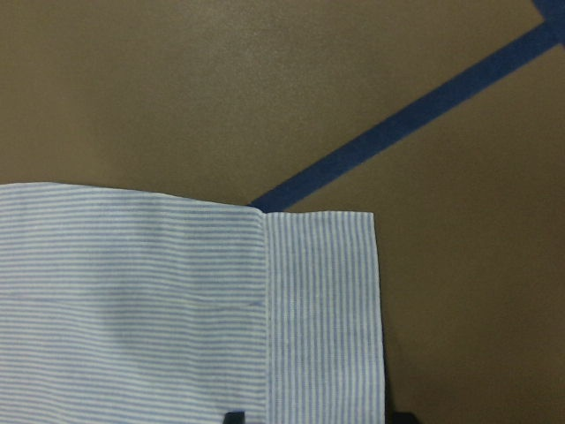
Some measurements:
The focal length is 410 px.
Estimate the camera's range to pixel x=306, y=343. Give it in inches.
approximately 6.4 inches
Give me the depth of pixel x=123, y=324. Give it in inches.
approximately 7.0 inches
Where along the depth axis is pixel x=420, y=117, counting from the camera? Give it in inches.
approximately 6.4 inches
